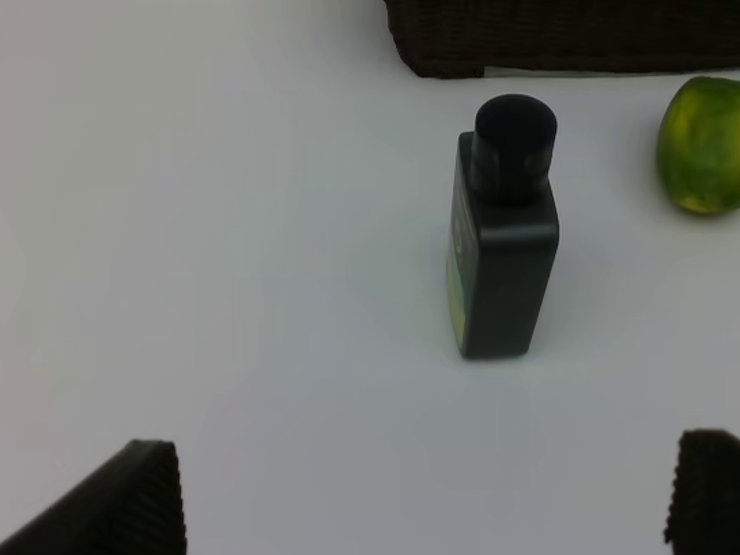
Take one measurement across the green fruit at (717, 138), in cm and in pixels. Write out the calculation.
True size ≈ 7.6 cm
Edge pixels: (702, 212), (730, 80)
Size in the image = √((730 - 702)² + (212 - 80)²) = 135 px
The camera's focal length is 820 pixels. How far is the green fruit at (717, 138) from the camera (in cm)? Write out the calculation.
Depth = focal length × true size / size in the image = 820 × 7.6 / 135 = 46.2 cm
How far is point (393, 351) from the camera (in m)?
0.415
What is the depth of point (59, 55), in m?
0.541
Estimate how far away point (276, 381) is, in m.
0.404
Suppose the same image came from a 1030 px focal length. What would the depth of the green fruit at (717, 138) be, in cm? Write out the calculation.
Depth = focal length × true size / size in the image = 1030 × 7.6 / 135 = 58.0 cm
